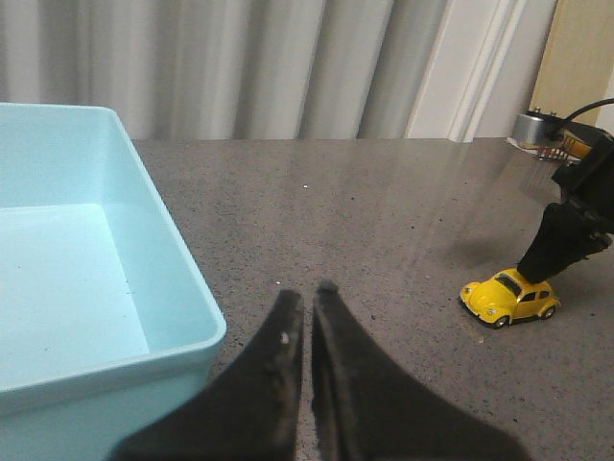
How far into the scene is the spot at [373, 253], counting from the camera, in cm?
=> Roughly 52.8 centimetres from the viewpoint.
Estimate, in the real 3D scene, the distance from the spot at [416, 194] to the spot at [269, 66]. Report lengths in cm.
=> Around 29.6 centimetres, point to point.
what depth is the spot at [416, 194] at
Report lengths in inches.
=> Somewhere near 27.6 inches.
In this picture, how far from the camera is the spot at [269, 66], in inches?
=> Roughly 28.6 inches from the viewpoint.
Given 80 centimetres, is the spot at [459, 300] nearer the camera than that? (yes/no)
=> Yes
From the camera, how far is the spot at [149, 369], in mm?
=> I'd say 202 millimetres.
